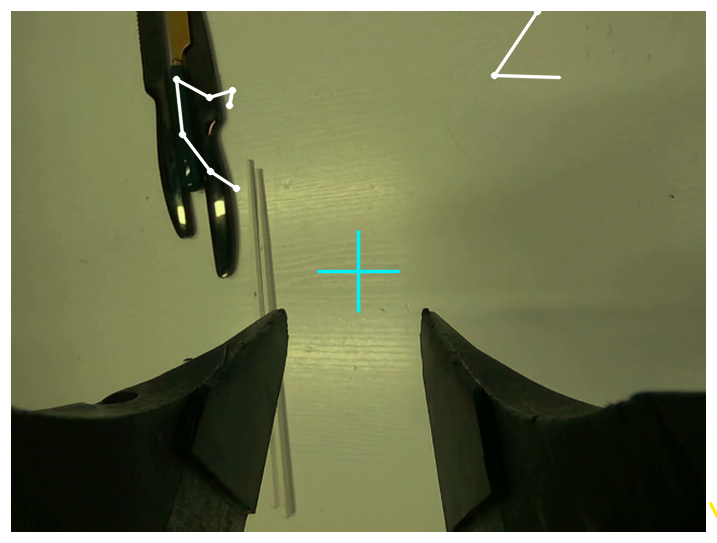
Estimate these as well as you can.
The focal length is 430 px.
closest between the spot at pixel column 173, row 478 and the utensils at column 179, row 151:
the spot at pixel column 173, row 478
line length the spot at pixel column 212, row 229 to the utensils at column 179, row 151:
56 millimetres
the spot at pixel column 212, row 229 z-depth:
280 millimetres
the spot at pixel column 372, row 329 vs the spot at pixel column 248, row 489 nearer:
the spot at pixel column 248, row 489
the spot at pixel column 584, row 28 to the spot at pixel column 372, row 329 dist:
200 millimetres
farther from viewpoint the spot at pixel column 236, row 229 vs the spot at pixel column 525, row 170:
the spot at pixel column 236, row 229
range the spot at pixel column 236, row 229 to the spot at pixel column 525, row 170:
182 millimetres
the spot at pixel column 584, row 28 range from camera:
217 millimetres
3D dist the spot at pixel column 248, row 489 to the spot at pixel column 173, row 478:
43 millimetres
